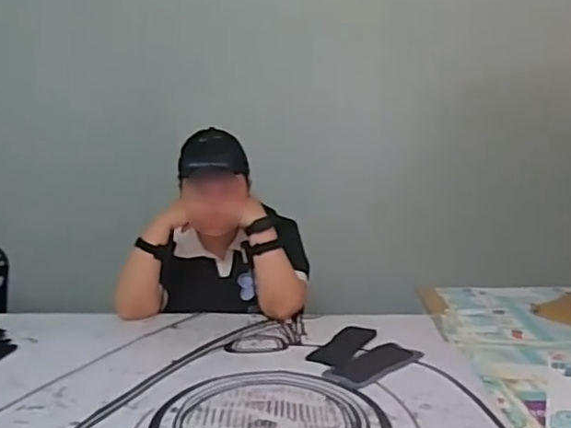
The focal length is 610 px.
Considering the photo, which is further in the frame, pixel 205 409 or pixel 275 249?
pixel 275 249

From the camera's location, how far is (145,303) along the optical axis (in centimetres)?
153.8

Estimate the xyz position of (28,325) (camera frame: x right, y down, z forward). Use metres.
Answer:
(-0.608, 0.263, 1.485)

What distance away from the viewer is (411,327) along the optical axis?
4.796 feet

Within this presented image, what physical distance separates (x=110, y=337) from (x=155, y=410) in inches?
15.41

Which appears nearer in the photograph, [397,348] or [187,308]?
[397,348]

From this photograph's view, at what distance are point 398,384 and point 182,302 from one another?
706 millimetres

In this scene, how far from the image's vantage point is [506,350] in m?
1.312

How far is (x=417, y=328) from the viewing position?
145.4 cm

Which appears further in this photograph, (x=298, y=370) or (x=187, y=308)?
(x=187, y=308)

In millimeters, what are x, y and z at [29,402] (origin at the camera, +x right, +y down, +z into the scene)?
(-450, 333, 1112)

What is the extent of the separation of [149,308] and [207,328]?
181 millimetres

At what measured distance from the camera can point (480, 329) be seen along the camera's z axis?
1.458m

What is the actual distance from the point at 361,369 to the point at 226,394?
28.2 centimetres

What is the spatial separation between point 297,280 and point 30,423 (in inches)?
27.30

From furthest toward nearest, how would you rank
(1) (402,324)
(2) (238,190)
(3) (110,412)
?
(2) (238,190)
(1) (402,324)
(3) (110,412)

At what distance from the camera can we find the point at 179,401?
1117 mm

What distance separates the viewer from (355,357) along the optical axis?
129.4cm

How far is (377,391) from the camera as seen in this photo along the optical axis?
3.763ft

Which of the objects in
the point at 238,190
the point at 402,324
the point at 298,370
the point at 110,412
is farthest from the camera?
the point at 238,190

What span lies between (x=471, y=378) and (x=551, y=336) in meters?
0.332

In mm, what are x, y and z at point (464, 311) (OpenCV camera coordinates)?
(458, 249, 1554)

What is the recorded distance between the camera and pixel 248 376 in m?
1.218
